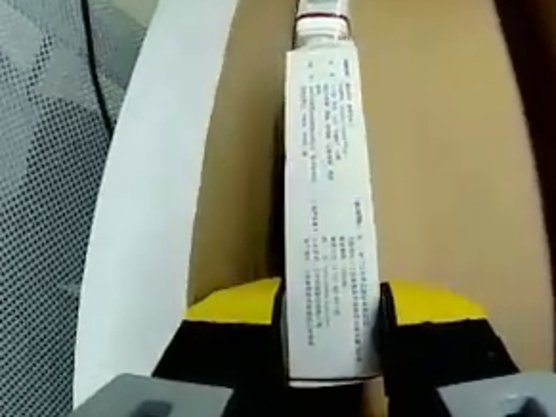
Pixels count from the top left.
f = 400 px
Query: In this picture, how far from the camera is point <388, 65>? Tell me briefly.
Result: The camera depth at point <388, 65> is 20.1 cm.
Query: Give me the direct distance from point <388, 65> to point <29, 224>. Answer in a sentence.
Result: A string stretched from point <388, 65> to point <29, 224> would measure 24.2 cm.
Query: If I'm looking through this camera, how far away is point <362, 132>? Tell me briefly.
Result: The depth of point <362, 132> is 13.0 cm.
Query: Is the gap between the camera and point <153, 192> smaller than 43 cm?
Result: Yes
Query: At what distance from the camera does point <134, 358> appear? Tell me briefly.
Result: The camera sees point <134, 358> at a depth of 19.2 cm.
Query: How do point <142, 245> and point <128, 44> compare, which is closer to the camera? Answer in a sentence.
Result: Between point <142, 245> and point <128, 44>, the one more in the foreground is point <142, 245>.
